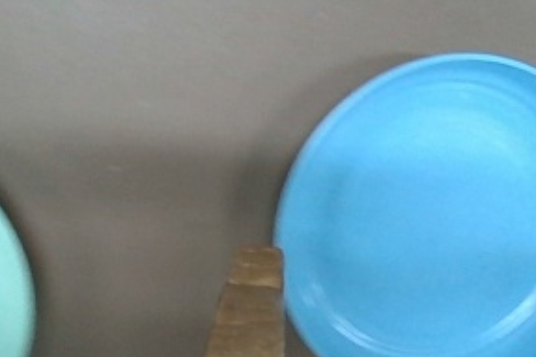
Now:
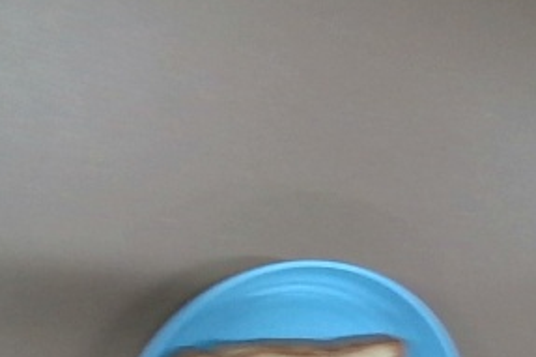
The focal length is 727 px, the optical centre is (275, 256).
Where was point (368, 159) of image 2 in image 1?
out of view
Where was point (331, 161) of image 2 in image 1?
out of view
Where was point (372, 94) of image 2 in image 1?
out of view
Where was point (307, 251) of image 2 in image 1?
[461, 48]
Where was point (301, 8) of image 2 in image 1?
out of view
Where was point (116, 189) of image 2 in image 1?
out of view
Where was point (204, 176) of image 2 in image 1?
out of view
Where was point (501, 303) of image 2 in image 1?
out of view
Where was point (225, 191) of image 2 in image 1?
out of view
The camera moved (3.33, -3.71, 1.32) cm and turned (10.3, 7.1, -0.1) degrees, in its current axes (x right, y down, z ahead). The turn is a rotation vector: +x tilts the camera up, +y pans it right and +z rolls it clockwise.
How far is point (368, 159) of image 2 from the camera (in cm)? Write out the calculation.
Match in image 1: out of view, so can't triangulate
Depth by eye ≈ 40.9 cm
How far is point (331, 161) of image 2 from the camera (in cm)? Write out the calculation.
Match in image 1: out of view, so can't triangulate
Depth by eye ≈ 40.2 cm
